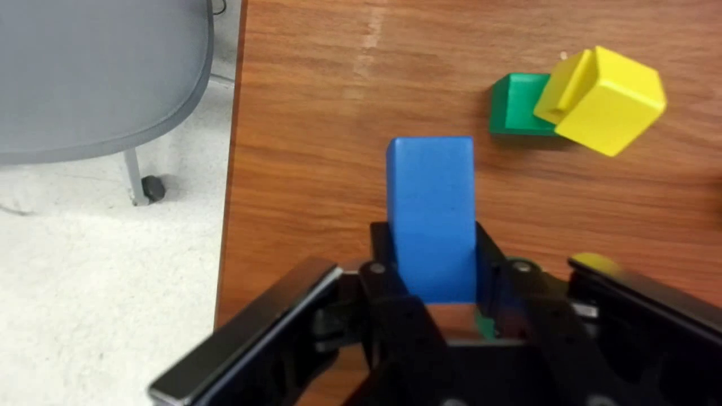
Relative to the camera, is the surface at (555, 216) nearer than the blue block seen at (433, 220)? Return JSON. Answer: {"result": false}
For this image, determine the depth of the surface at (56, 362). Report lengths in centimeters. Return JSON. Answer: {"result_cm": 116.9}
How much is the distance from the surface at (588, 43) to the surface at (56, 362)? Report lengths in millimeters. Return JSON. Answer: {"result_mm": 1463}
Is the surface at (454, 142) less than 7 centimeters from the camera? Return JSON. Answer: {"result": false}
